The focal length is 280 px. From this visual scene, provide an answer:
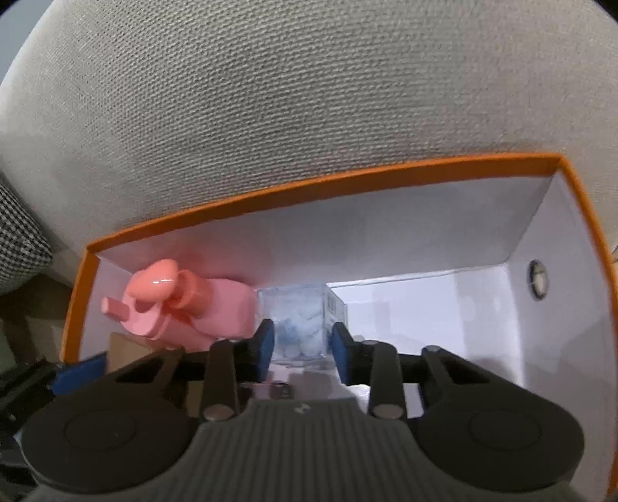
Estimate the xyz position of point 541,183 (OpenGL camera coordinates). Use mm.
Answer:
(103, 35, -92)

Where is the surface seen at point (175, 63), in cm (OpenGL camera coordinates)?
(-5.3, 8.3, -9.2)

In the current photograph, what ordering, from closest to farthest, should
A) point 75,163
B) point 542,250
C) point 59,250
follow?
point 542,250, point 75,163, point 59,250

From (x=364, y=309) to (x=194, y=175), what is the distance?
0.454 feet

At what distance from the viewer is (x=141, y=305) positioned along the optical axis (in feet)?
0.62

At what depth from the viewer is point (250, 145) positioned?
0.12 metres

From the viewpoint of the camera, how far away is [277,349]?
5.33 inches

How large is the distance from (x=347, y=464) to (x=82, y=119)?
7.29 inches

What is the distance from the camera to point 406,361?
88 millimetres

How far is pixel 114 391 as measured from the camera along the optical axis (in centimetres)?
5.8

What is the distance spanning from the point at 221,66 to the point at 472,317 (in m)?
0.20

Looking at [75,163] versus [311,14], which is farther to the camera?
[75,163]

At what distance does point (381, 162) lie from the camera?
0.401 feet

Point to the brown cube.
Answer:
(123, 347)

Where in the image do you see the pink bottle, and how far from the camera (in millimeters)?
(216, 304), 186 millimeters

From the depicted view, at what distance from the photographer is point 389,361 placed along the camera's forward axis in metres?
0.08

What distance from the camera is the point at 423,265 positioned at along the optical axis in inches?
7.07

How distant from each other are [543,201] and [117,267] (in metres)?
0.28

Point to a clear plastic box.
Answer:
[297,313]

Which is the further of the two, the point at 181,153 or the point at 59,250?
the point at 59,250

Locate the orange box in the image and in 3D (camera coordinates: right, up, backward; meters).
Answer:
(309, 185), at (0.002, 0.032, -0.115)
